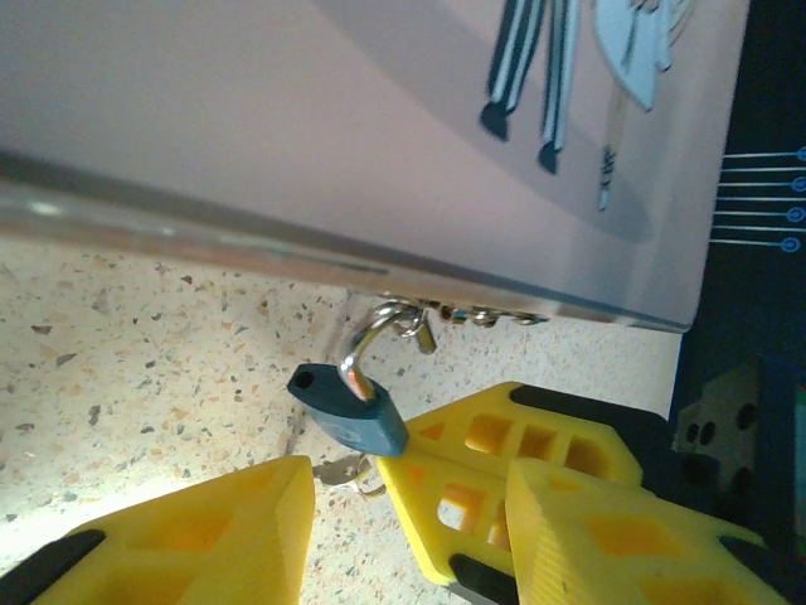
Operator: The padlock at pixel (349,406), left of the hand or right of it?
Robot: left
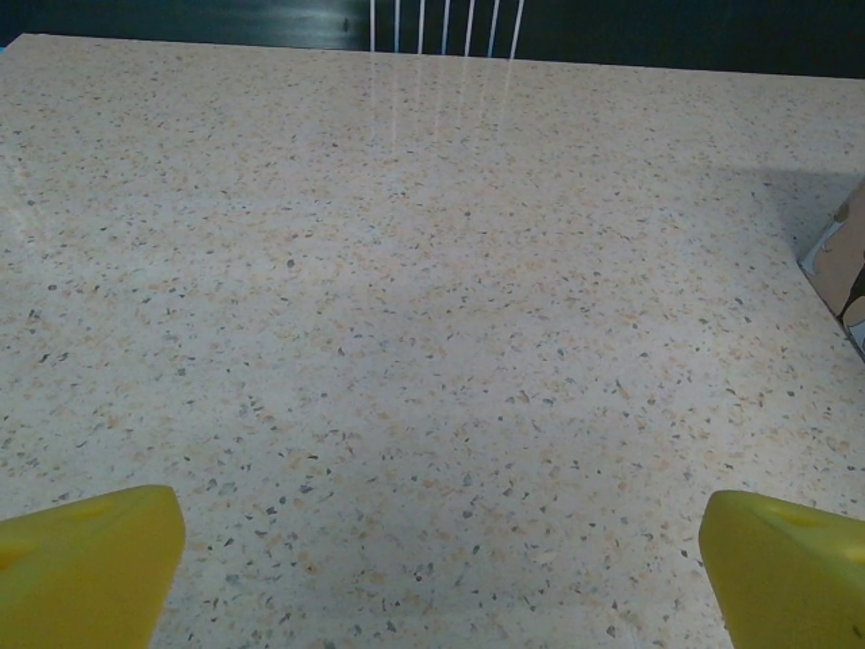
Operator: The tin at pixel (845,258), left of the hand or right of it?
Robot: right
